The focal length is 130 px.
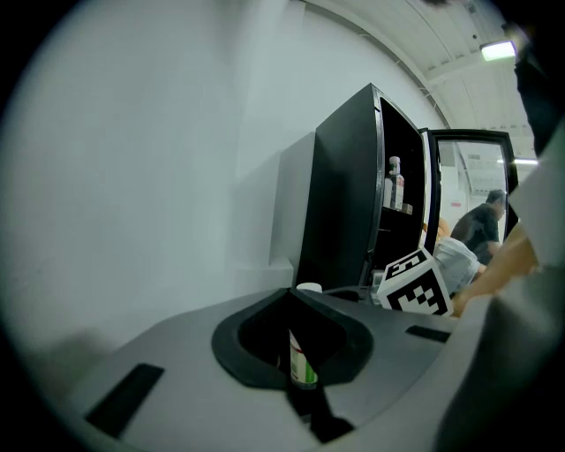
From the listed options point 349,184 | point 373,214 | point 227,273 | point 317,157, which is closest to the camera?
point 373,214

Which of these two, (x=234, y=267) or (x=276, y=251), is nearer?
(x=234, y=267)

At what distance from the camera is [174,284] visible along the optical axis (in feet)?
1.359

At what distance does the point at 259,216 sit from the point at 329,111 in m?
0.689

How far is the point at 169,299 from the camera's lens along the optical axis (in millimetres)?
409

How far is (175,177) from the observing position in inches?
14.80

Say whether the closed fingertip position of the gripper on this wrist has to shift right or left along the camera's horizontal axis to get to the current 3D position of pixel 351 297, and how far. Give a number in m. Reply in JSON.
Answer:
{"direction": "right", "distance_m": 0.101}

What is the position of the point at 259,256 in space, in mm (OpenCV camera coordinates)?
(-96, 130, 515)

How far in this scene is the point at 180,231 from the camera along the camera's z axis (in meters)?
0.405

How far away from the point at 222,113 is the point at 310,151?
417 mm

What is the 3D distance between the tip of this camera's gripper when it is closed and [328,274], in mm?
379

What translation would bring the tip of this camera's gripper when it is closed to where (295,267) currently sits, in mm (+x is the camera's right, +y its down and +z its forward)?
(48, 164, 538)

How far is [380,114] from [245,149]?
1.478 feet

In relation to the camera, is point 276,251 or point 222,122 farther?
point 276,251

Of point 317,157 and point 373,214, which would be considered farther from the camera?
point 317,157

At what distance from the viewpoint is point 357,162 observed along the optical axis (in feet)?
1.114

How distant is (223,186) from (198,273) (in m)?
0.340

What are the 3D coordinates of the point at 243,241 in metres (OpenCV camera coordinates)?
(-0.153, 0.066, 0.485)

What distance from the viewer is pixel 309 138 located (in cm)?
57.9

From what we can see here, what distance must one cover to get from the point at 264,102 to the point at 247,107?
7.7cm

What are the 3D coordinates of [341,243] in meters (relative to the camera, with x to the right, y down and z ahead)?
(0.177, 0.060, 0.393)

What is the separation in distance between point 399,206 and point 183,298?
0.908 metres

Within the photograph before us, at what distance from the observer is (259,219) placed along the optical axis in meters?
0.496

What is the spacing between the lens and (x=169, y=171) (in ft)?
1.202

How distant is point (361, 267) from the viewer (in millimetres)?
311

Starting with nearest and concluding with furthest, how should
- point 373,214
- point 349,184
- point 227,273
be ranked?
point 373,214 → point 349,184 → point 227,273

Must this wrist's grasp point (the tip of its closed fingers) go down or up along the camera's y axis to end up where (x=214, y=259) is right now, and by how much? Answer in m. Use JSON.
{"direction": "down", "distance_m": 0.082}
